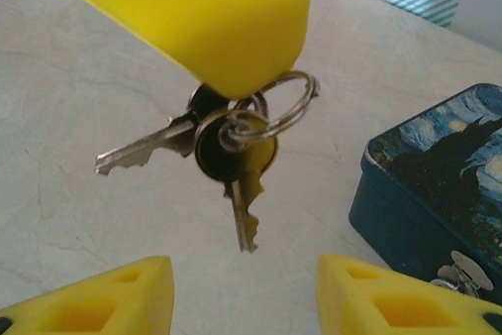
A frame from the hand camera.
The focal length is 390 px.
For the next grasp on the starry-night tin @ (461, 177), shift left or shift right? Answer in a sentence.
Relative to the end effector, the starry-night tin @ (461, 177) falls on the right.
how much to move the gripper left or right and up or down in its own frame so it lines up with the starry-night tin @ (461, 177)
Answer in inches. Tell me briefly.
Move 4.9 in right and 2.0 in down.
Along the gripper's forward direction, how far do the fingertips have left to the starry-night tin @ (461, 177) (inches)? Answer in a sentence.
The along-axis distance from the fingertips to the starry-night tin @ (461, 177) works out to 4.7 in.
